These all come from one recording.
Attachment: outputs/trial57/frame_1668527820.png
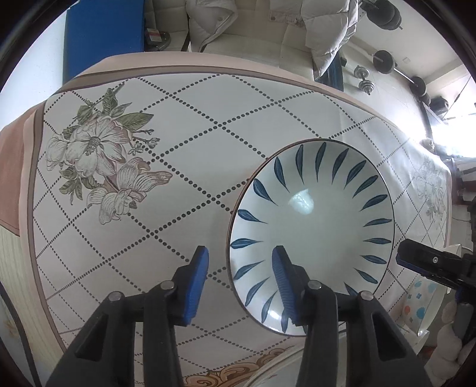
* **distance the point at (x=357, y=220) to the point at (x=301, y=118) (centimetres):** 12.1
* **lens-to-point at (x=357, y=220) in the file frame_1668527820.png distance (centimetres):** 16.3
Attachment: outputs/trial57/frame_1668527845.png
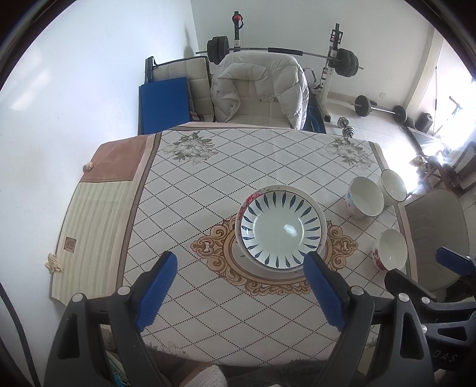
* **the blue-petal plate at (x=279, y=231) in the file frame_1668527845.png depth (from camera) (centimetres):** 38.8
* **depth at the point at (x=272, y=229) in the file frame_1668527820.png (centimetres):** 15.4
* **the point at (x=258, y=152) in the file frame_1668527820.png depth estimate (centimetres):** 15.5
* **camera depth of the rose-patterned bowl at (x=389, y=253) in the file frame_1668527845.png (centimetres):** 35.2
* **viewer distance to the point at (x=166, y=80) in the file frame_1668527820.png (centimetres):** 14.6
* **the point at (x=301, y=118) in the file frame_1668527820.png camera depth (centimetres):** 16.1
